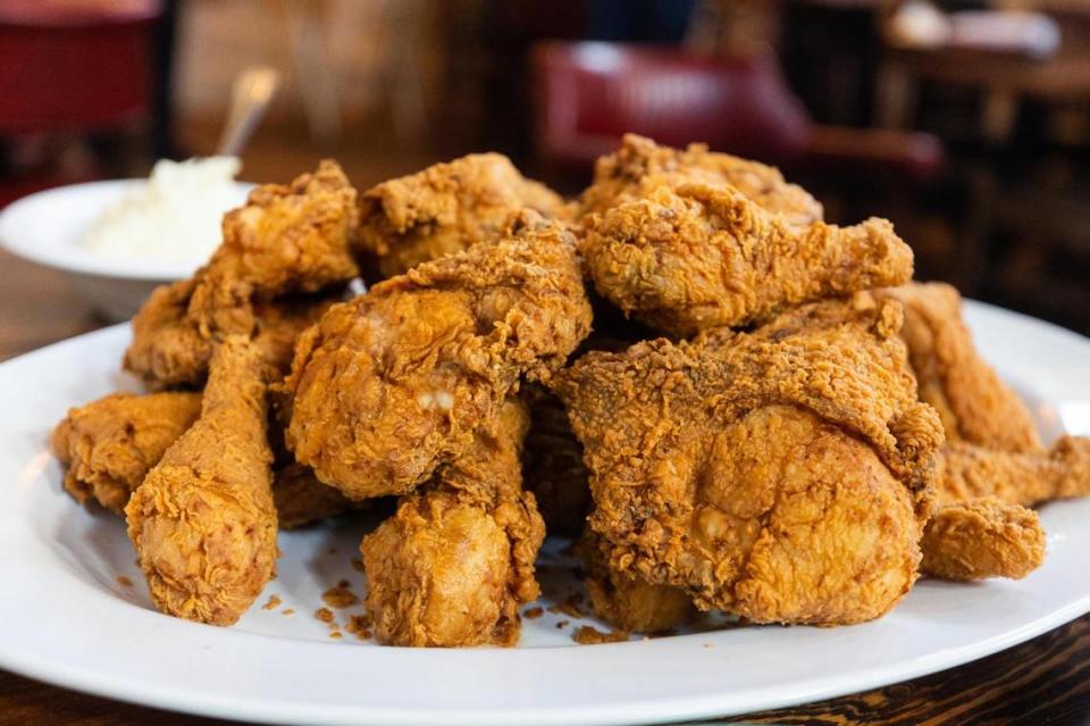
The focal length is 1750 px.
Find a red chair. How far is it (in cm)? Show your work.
Position in the image: (699, 110)
Endpoints: (536, 86), (941, 151)
Size in the image = √((941 − 536)² + (151 − 86)²) = 410 px
Physical size ≈ 52.0 cm
Distance = focal length × physical size ÷ size in the image = 1750 × 52.0 ÷ 410 = 222.0 cm
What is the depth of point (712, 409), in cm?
90.9
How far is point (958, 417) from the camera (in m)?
1.054
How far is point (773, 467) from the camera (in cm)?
88.6
